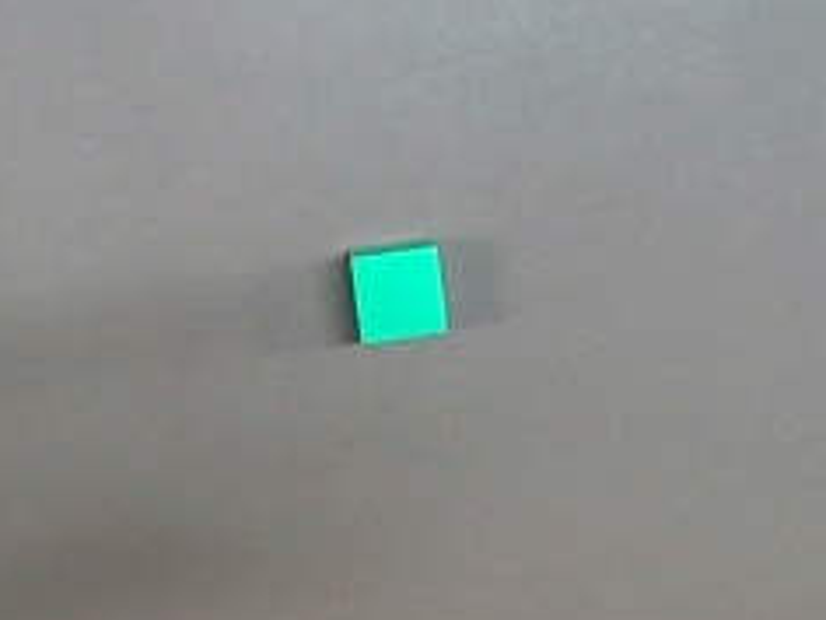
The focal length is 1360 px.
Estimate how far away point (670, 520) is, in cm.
59.7
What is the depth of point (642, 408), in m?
0.585
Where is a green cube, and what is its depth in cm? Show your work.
Location: (393, 281)
Endpoints: (353, 299), (443, 288)
Size in the image = sqrt((443 - 353)**2 + (299 - 288)**2) = 91 px
Real size ~ 3.7 cm
Distance from the camera = focal length * real size / size in the image = 1360 * 3.7 / 91 = 55.3 cm
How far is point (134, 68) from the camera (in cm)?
55.3
